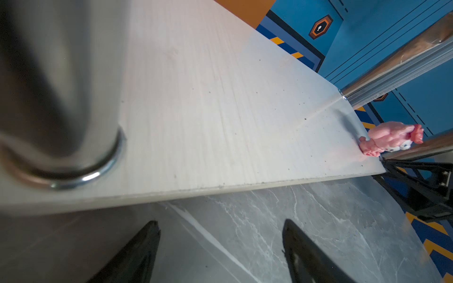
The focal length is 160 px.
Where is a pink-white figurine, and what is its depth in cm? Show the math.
Pixel: (389, 137)
Opposite edges: (387, 122), (394, 150)
Apparent size = sqrt((394 - 387)^2 + (150 - 122)^2) = 29 px
True size ≈ 4.6 cm
Depth = focal length * true size / apparent size = 160 * 4.6 / 29 = 25.4 cm
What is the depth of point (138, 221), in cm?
11.0
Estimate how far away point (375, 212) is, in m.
0.357
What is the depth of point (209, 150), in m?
0.098
